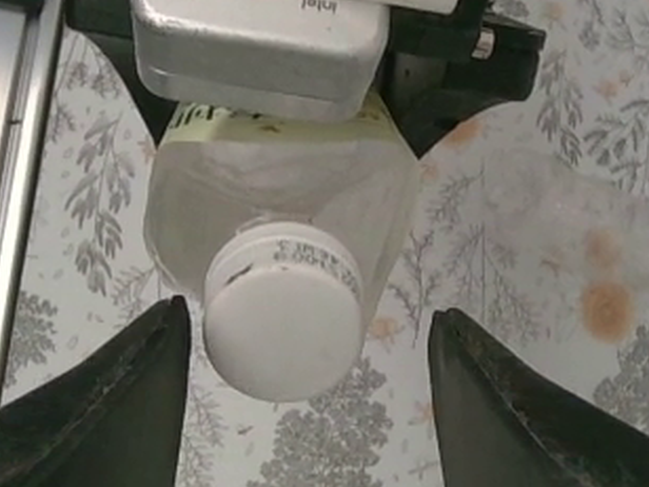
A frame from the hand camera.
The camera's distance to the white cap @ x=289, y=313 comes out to 14.6 centimetres.
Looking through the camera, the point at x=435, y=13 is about 13.6 centimetres away.
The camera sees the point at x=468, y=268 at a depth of 54.8 centimetres.
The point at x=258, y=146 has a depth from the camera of 17.0 centimetres.
